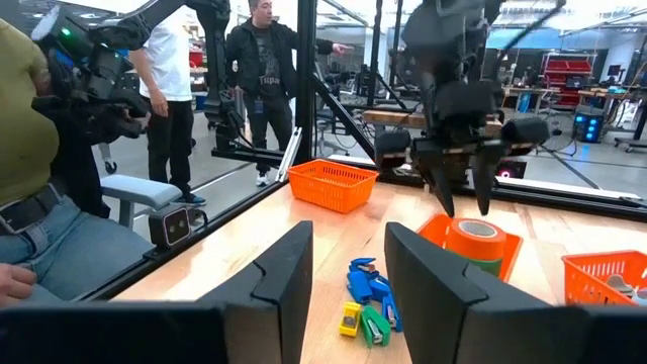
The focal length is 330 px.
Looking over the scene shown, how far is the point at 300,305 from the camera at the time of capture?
0.080 metres

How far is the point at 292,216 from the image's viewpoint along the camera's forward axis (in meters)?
0.574

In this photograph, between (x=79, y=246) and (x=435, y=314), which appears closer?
(x=435, y=314)

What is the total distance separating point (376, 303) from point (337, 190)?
0.248 meters

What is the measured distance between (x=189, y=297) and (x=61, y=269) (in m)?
0.230

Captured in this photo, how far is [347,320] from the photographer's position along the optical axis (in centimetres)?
33.2

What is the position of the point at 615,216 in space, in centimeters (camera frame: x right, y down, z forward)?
(55.1, 6.3, 61.3)

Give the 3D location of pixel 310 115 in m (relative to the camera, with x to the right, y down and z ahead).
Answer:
(-0.031, -0.164, 0.797)

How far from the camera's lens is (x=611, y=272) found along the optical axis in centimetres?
38.3

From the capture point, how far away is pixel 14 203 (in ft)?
1.426

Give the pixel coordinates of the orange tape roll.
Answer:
[475, 241]

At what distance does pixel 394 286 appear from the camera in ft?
0.317

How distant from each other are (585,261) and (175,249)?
1.683 feet

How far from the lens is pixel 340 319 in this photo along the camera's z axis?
1.114 feet

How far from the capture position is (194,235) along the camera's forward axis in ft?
1.585

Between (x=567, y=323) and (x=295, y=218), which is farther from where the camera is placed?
(x=295, y=218)

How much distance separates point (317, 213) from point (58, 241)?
395 mm

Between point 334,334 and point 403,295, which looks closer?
point 403,295
